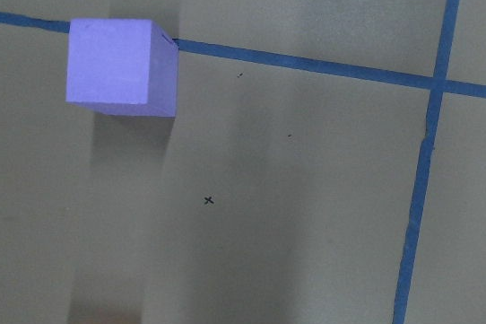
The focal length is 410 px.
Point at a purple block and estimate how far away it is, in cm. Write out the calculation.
Pixel: (123, 60)
Endpoints: (68, 64), (176, 69)
Apparent size = √((176 − 68)² + (69 − 64)²) = 108 px
Actual size ≈ 7.8 cm
Depth = focal length × actual size / apparent size = 410 × 7.8 / 108 = 29.6 cm
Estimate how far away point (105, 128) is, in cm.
34.7
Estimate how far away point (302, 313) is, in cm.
33.0
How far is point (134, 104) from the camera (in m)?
0.29
